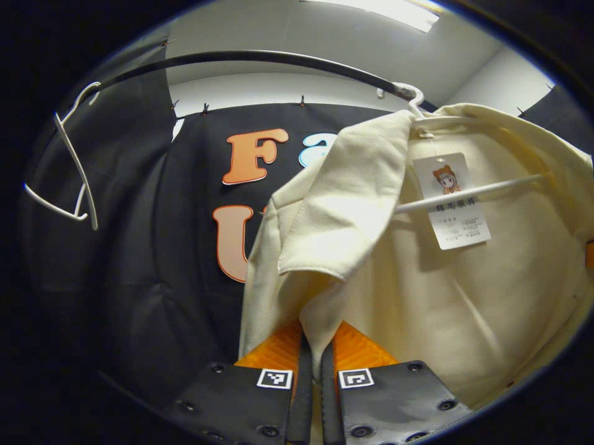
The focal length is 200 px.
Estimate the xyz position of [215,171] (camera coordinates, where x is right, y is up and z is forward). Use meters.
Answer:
(-0.347, 0.242, 0.762)

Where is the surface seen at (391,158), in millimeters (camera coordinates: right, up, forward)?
(64, 51, 119)

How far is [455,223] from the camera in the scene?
5.09 inches

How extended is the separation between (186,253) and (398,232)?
0.727 meters

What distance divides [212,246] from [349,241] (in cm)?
66.3

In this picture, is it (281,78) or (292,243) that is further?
(281,78)

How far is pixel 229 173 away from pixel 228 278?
459mm

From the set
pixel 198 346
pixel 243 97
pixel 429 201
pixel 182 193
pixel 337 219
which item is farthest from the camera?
pixel 243 97

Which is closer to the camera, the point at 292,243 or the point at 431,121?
the point at 292,243

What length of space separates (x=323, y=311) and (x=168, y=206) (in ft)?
2.687

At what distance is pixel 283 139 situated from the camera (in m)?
0.795

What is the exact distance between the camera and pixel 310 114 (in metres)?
0.841

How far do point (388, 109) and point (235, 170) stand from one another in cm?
152.9

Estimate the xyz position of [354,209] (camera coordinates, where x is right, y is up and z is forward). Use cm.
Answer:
(3.2, 0.9, 10.8)

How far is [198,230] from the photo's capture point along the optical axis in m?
0.694

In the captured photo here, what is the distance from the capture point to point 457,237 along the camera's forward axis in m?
0.126

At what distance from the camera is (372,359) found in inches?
2.80

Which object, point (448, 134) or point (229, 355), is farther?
point (229, 355)

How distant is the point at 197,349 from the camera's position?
20.70 inches

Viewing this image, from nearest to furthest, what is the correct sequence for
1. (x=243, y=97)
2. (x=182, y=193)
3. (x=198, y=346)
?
(x=198, y=346) → (x=182, y=193) → (x=243, y=97)

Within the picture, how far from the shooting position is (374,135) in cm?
12.2

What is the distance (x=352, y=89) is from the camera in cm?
139.2

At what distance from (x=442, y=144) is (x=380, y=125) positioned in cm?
7.9
